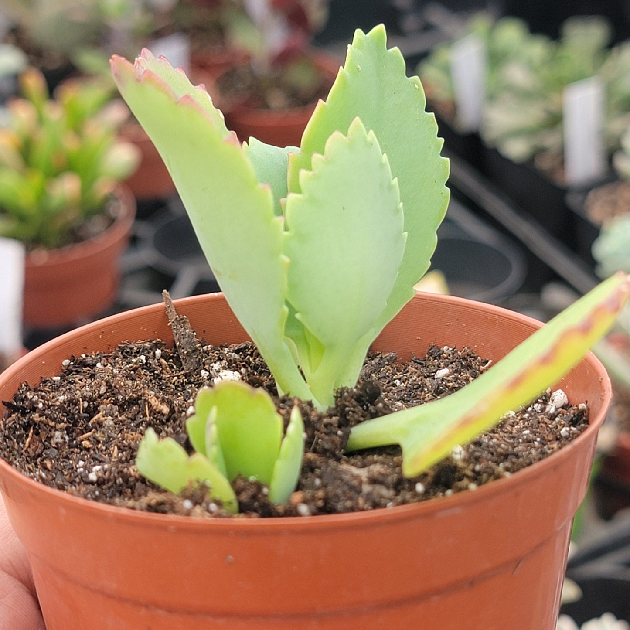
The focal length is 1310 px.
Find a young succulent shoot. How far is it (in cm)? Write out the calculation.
Pixel: (229, 446)
Edge pixels: (137, 458), (303, 436)
Size in pixels = √((303 - 137)² + (458 - 436)²) = 167 px
Physical size ≈ 2.7 cm
Distance = focal length × physical size / size in pixels = 1310 × 2.7 / 167 = 21.2 cm
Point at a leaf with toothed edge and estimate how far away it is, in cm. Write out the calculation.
Pixel: (402, 148)
Edge pixels: (359, 369), (366, 35)
Size in pixels = √((366 - 359)² + (369 - 35)²) = 334 px
Physical size ≈ 5.9 cm
Distance = focal length × physical size / size in pixels = 1310 × 5.9 / 334 = 23.1 cm
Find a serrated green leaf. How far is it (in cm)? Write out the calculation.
Pixel: (217, 202)
Edge pixels: (147, 53), (311, 396)
Size in pixels = √((311 - 147)² + (396 - 53)²) = 380 px
Physical size ≈ 6.1 cm
Distance = focal length × physical size / size in pixels = 1310 × 6.1 / 380 = 21.0 cm
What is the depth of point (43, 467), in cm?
22.6
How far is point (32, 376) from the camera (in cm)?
23.9
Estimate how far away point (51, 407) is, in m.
0.234
